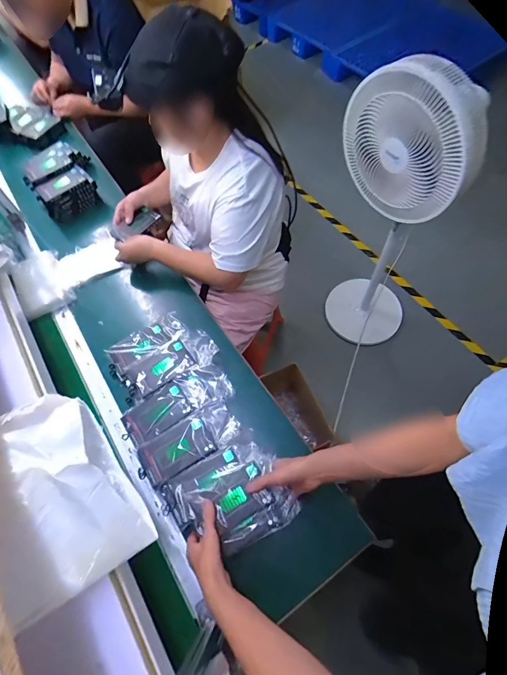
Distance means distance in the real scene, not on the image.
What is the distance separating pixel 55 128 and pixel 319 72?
1893 mm

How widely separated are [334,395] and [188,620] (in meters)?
1.179

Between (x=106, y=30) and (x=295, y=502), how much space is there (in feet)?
4.703

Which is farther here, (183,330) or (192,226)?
(192,226)

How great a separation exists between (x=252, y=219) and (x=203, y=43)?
12.75 inches

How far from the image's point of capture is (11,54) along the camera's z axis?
4.653 feet

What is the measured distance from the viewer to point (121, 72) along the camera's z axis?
2.054 ft

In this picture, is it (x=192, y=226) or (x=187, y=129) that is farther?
(x=192, y=226)

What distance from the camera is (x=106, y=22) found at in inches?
40.75

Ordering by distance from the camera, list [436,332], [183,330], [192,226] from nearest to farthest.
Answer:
[183,330]
[192,226]
[436,332]

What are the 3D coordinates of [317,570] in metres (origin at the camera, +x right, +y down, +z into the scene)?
(0.144, 0.525, 0.751)

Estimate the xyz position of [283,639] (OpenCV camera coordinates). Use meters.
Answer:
(0.036, 0.359, 0.397)

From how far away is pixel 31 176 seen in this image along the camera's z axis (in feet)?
3.076

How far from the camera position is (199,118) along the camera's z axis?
67.4cm

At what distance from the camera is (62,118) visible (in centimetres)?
114.4

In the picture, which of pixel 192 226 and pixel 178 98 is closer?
pixel 178 98

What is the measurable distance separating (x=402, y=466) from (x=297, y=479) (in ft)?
0.534

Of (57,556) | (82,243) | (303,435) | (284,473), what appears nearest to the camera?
(57,556)

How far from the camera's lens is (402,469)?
482 mm

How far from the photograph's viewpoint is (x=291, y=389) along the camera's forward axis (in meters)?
1.328

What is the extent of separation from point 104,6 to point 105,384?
45.30 inches

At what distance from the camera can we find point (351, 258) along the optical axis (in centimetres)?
183.3

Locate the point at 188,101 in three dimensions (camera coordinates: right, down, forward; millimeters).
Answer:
(-126, -456, 646)
